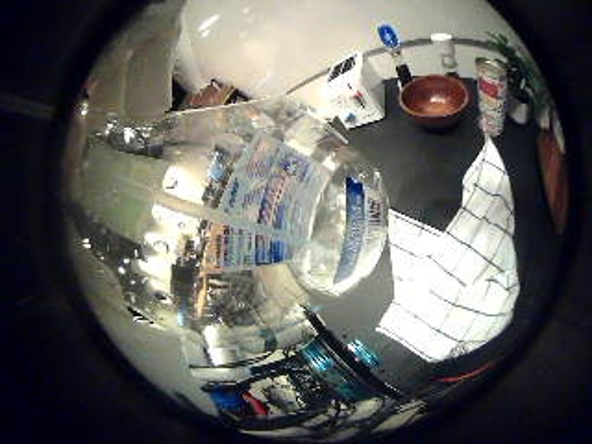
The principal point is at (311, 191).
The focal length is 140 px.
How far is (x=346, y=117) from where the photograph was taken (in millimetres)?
444

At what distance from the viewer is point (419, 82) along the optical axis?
0.895 ft

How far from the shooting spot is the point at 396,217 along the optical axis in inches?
10.12

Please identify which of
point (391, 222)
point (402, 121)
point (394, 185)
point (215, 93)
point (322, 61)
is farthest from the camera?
point (215, 93)

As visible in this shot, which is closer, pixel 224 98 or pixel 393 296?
pixel 393 296

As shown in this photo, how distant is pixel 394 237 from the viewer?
0.816 feet

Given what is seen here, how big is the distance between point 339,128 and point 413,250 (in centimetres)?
51.5

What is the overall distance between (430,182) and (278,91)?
1338 mm

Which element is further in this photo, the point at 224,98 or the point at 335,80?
the point at 224,98

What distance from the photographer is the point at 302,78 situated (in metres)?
0.823

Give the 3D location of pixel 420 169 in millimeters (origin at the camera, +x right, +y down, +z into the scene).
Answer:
(246, -44, 279)

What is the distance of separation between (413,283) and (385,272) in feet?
0.219

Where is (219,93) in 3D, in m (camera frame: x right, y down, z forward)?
(-1.227, -1.191, 1.287)

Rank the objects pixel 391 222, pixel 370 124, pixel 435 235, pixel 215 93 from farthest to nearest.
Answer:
pixel 215 93 > pixel 370 124 > pixel 391 222 > pixel 435 235

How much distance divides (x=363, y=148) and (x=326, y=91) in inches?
8.74

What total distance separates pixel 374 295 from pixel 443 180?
0.288 meters

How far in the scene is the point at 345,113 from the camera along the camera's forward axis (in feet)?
1.448

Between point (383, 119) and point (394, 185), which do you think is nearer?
point (394, 185)

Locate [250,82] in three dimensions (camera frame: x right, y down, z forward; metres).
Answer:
(-0.641, -1.026, 1.055)

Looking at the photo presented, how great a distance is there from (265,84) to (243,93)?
51.5 centimetres

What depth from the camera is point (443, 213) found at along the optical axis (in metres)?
0.212

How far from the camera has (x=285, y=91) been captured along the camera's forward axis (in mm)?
1041

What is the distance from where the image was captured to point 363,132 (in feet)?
1.500
